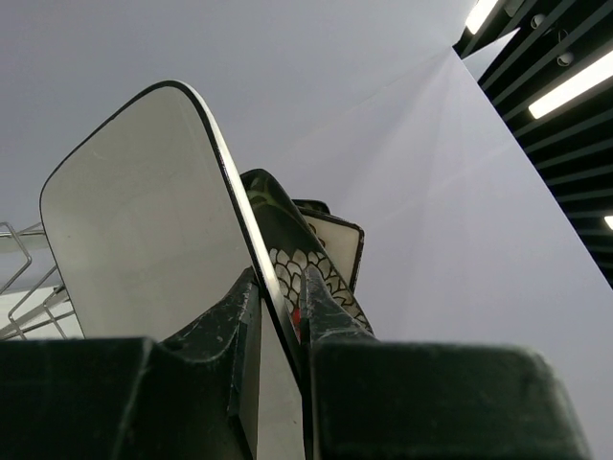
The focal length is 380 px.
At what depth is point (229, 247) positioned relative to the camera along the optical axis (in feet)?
0.545

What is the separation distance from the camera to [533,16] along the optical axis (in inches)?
86.49

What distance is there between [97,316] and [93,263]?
3.2 centimetres

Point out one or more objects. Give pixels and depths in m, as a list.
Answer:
- plate [144,220]: 0.187 m

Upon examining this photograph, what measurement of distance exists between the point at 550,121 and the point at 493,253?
2.442m

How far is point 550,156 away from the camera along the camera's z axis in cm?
288.6

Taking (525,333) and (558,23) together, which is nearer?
(525,333)

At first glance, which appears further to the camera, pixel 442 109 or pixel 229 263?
pixel 442 109

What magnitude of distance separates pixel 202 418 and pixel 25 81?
0.438 m

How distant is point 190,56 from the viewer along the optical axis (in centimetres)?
43.9

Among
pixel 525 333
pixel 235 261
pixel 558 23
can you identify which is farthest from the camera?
pixel 558 23

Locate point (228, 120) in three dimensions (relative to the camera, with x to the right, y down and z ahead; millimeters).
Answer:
(-115, -185, 612)

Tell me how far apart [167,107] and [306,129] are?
0.664 m

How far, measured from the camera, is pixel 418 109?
81.9 centimetres

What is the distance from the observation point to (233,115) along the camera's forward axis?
60.6 cm

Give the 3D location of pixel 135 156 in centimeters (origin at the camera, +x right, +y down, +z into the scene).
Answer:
(-8.0, -3.8, 18.3)

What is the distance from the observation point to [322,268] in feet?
1.100

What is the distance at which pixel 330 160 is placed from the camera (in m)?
0.842
